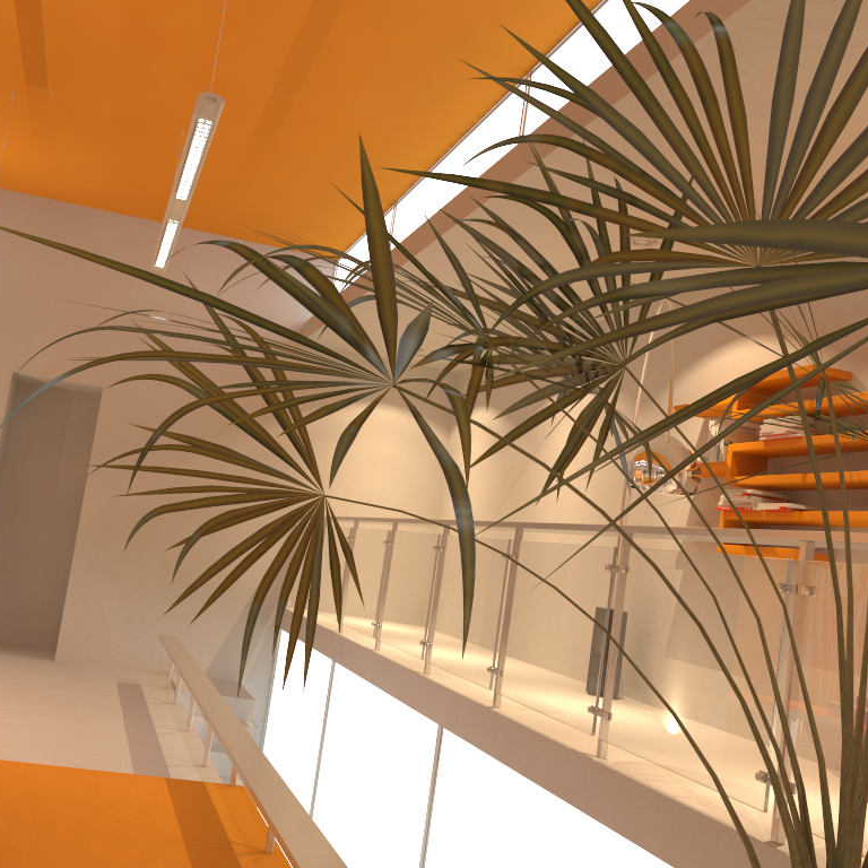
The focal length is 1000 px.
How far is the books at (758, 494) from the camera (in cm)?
515.8
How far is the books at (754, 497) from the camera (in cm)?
517.0
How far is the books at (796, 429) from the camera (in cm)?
496.2
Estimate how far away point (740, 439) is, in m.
5.365
